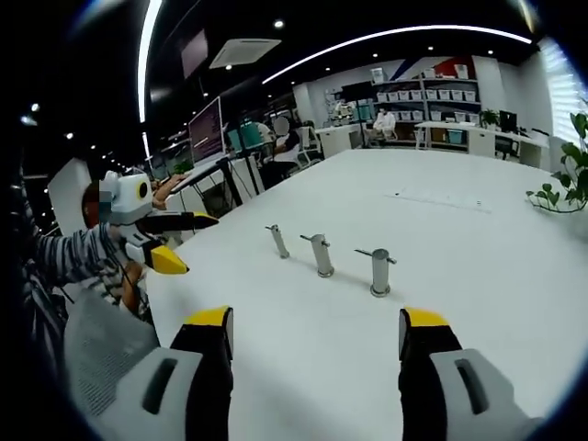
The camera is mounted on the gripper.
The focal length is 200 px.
Query: How much distance lies between point 155,288 and point 365,322, point to point, in m? Round it. Number only.
Result: 0.45
Query: What's the camera depth reading for point 448,126, in m? Round it. Number only.
Result: 2.09
Query: What is the Euclidean distance between point 447,252 and point 396,211, in m? Round it. Number only.
Result: 0.16
Query: Is the distance from the camera to point 447,252 smaller than the distance from the camera to point 155,288?
Result: Yes.
Query: For this image, determine the depth of point 396,211. Give it in m. Round it. Number only.
Result: 0.39
Query: Looking at this photo, what's the depth of point 171,266, in m? Round it. Number only.
Result: 0.15
Query: What's the distance to point 397,310 from the camera position, in m? Round it. Number only.
Result: 0.20
